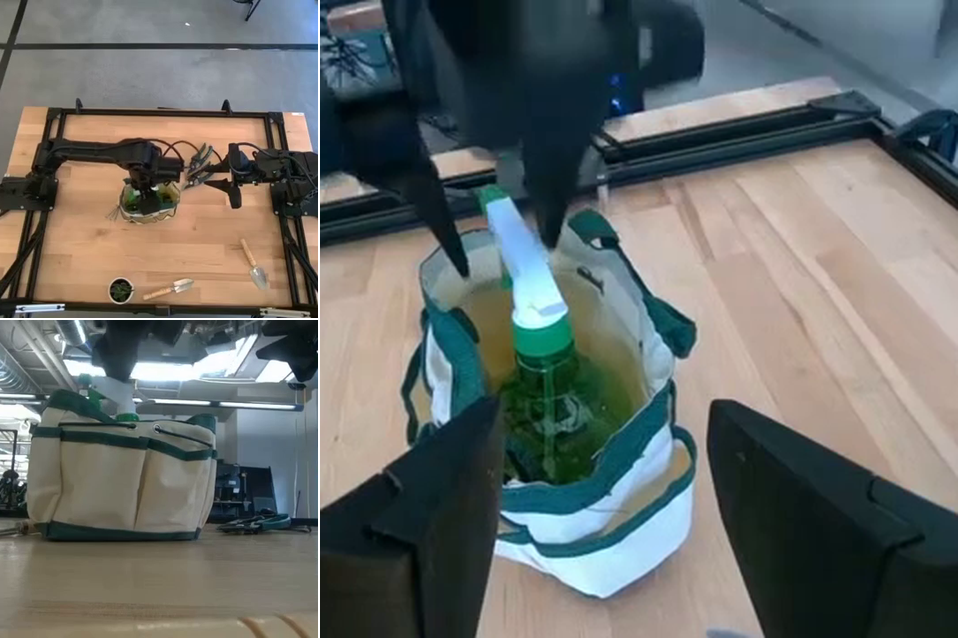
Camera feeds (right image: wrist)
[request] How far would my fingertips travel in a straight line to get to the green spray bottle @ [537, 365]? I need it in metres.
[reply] 0.197m
